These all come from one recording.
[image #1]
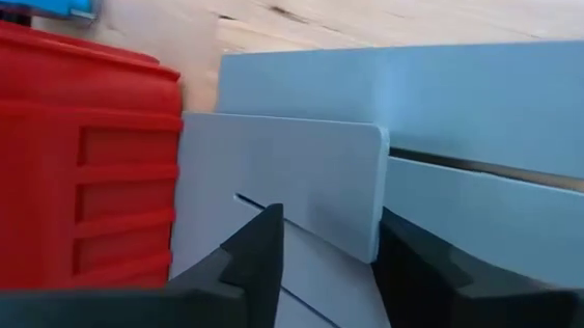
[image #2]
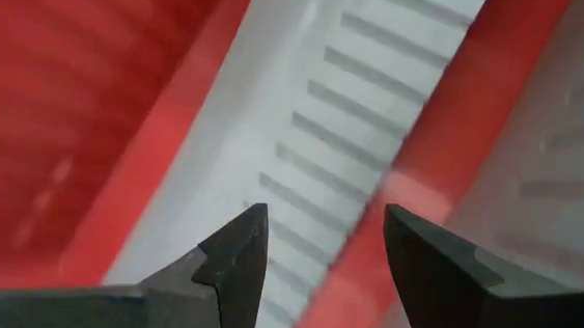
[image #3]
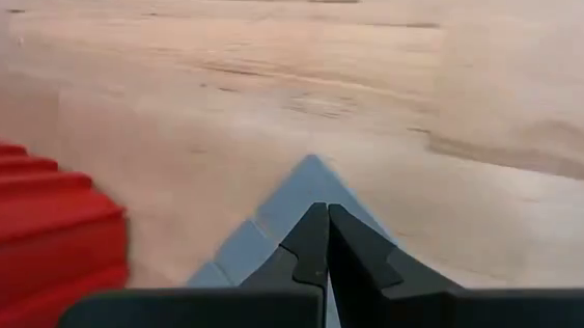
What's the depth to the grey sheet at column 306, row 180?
About 0.140 m.
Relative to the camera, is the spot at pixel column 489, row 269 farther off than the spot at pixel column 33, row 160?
No
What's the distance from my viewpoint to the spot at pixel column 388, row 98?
Around 0.123 m.
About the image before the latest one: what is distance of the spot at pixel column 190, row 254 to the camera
0.071 m, roughly.
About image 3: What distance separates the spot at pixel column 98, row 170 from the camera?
0.192 m from the camera.
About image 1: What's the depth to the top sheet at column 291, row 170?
It's about 0.122 m away.
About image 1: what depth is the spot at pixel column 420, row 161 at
0.126 m, roughly.
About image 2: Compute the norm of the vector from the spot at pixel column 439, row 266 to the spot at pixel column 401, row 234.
approx 0.019 m
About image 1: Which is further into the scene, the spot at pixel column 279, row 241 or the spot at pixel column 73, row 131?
The farther one is the spot at pixel column 73, row 131.
